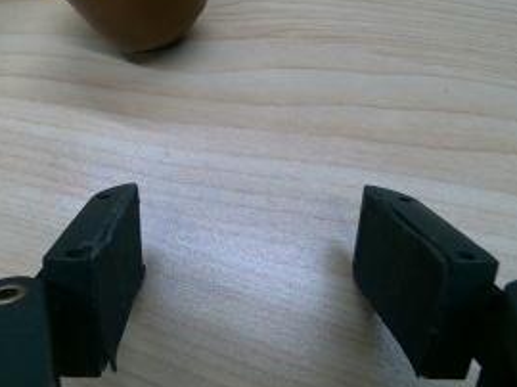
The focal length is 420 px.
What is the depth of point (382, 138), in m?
0.13
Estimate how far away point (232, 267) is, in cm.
10.7
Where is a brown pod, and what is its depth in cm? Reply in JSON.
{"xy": [140, 6], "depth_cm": 12.2}
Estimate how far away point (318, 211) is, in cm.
11.5
